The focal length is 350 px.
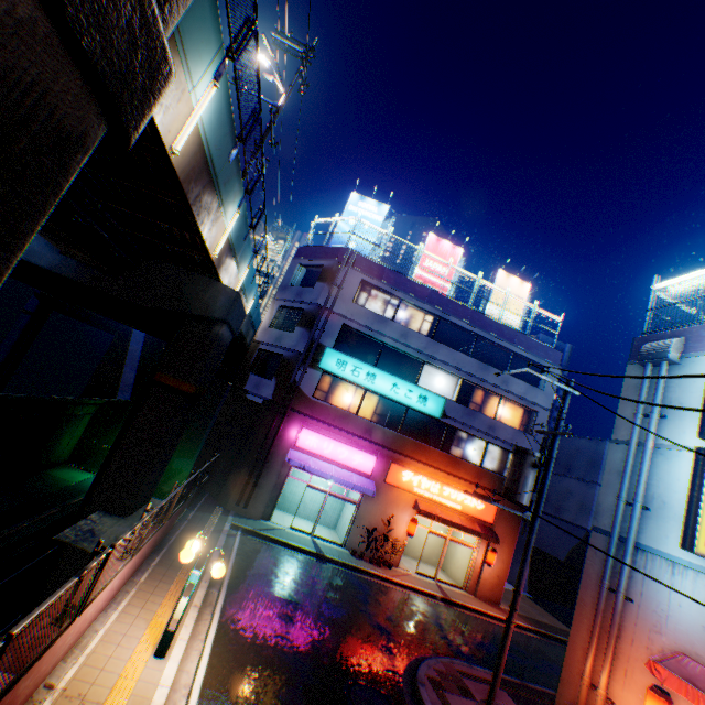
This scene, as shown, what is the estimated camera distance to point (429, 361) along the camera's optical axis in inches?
838

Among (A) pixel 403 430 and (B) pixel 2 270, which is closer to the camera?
(B) pixel 2 270

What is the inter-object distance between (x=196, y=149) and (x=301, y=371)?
42.2ft

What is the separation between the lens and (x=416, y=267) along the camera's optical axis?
24.1m

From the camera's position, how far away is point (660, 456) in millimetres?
10617

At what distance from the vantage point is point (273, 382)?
19.5m

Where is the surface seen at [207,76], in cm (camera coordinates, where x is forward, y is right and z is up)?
(718, -295, 562)

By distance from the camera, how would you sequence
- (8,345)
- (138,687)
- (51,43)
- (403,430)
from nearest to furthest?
1. (51,43)
2. (138,687)
3. (403,430)
4. (8,345)

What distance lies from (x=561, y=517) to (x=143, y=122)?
30.2 m

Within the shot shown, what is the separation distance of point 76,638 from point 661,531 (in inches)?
556

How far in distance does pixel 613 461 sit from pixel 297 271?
18.6m

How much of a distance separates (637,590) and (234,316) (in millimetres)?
16271

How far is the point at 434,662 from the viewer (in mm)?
11219

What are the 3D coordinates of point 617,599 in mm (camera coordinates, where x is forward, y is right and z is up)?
(9797, 7363, -6873)

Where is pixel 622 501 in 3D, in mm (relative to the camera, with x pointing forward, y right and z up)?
(10820, 8301, -4582)

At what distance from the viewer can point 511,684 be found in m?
11.8

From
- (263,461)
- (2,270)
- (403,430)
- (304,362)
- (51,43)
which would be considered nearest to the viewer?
(51,43)

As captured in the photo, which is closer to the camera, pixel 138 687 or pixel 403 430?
pixel 138 687

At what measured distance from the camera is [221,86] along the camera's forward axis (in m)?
7.88

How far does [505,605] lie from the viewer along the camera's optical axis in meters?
20.4

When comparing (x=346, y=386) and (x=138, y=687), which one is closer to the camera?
(x=138, y=687)

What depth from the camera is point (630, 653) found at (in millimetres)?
9305

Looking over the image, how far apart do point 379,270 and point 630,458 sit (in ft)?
49.6
